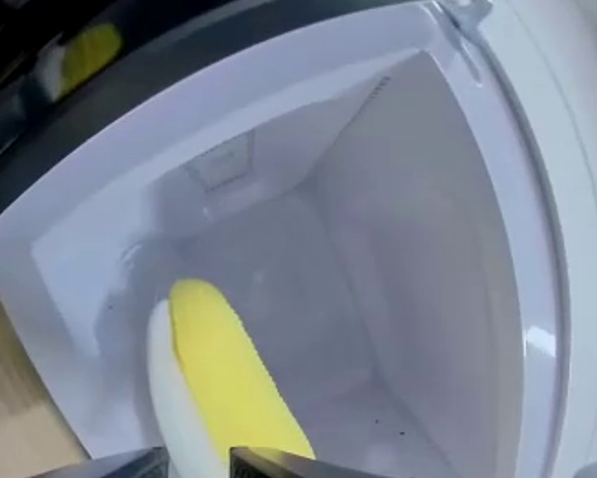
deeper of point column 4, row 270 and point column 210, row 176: point column 210, row 176
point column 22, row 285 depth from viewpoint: 70 mm
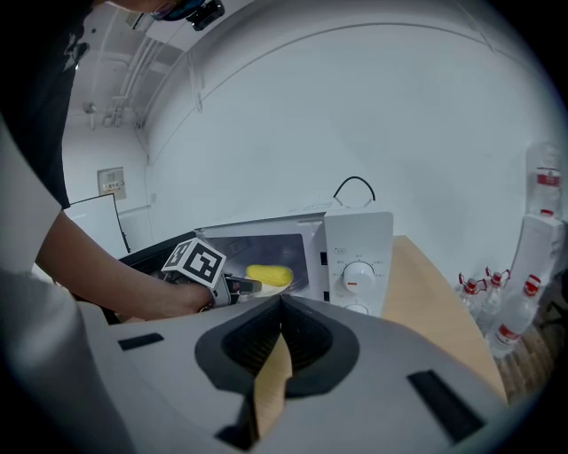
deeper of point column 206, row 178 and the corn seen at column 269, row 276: point column 206, row 178
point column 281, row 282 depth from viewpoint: 312 mm
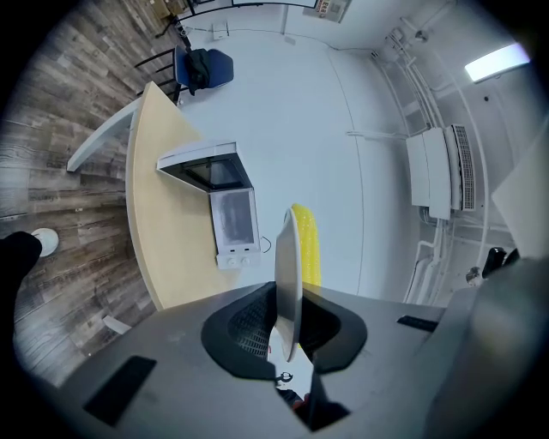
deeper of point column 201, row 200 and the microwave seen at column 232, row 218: the microwave seen at column 232, row 218
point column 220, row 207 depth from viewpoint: 625 mm
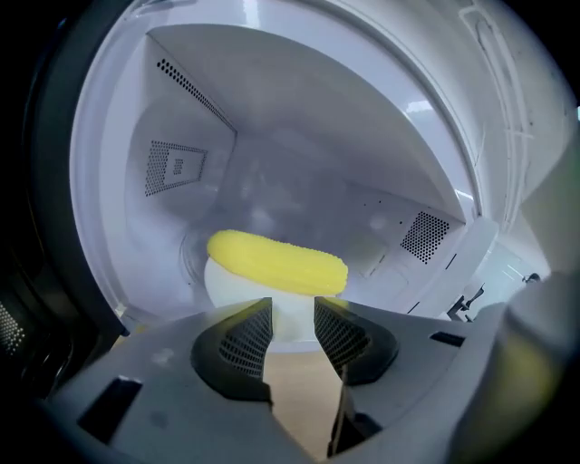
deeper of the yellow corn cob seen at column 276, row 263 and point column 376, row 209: point column 376, row 209
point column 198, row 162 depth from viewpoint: 169 mm
